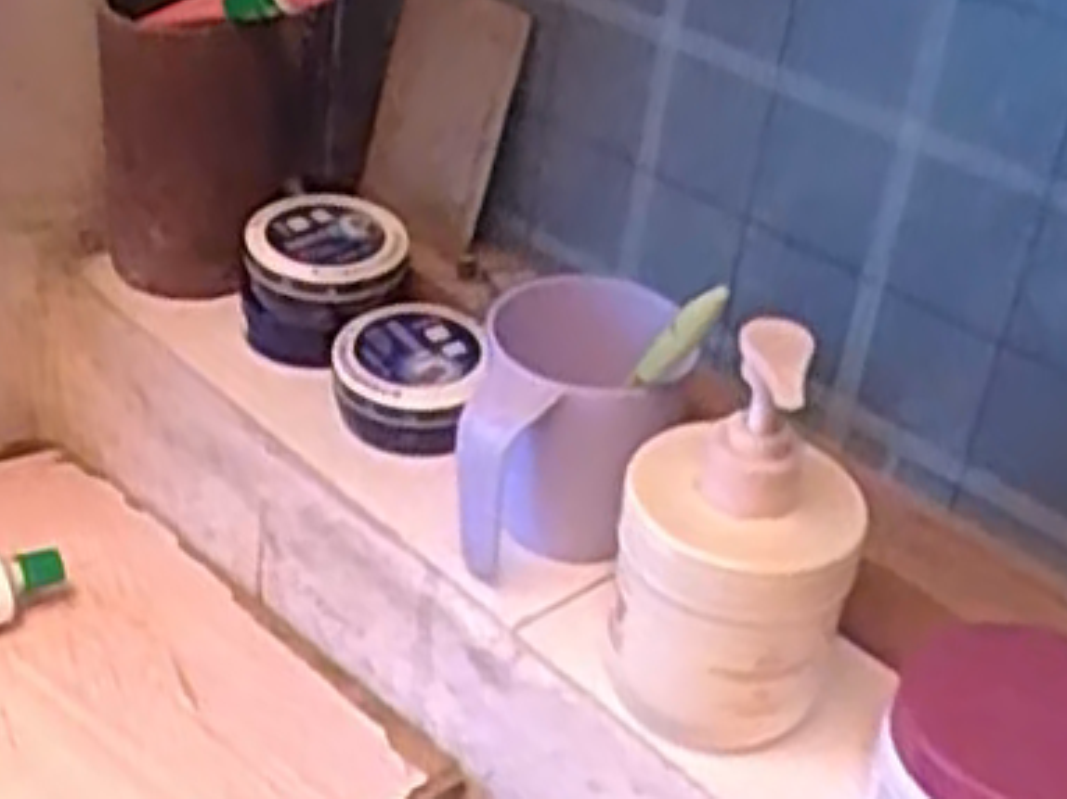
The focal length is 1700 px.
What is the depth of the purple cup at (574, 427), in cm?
64.5
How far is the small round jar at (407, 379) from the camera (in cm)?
73.6
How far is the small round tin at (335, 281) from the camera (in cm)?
78.7
